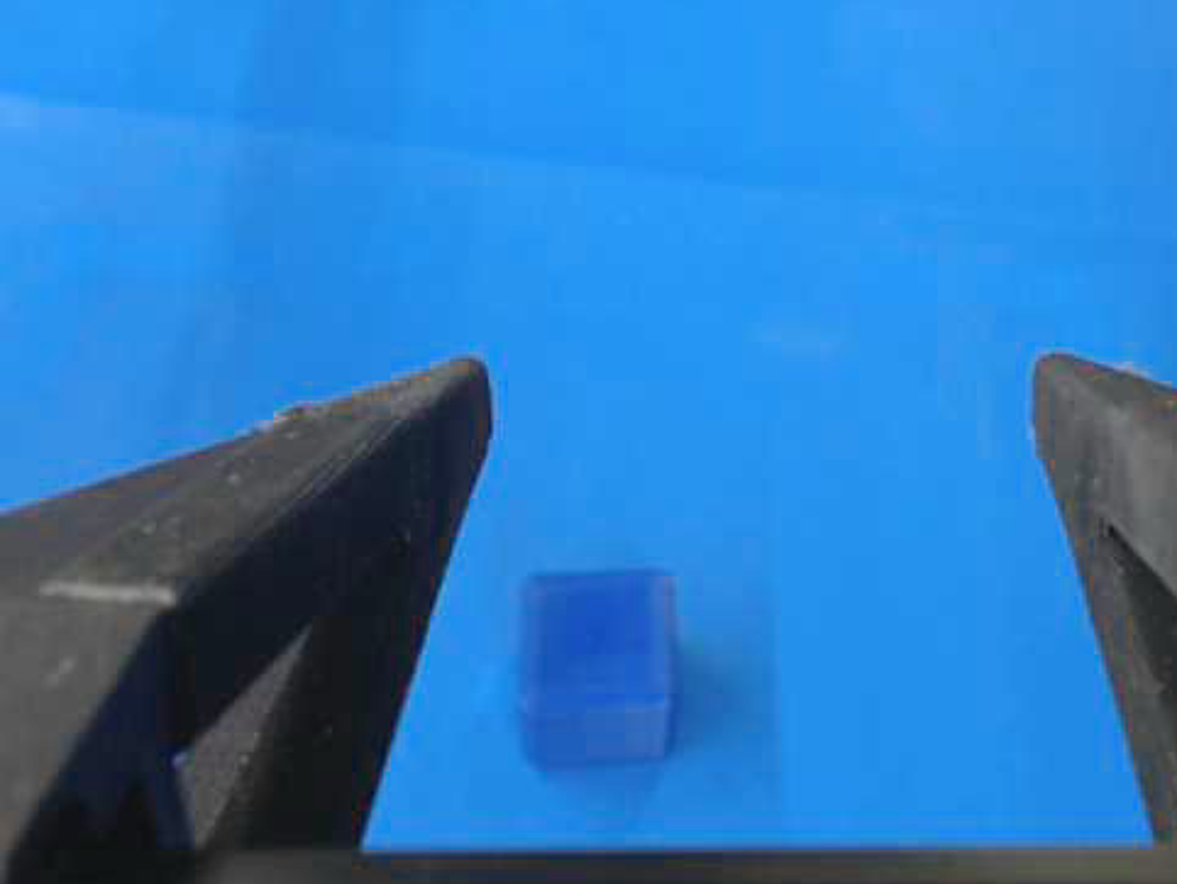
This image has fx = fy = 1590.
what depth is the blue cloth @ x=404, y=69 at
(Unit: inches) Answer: 22.3
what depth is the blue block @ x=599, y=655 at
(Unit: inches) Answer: 15.7
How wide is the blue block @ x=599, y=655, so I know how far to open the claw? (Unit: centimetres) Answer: 3.8
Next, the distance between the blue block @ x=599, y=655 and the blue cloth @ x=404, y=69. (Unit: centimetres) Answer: 25.7
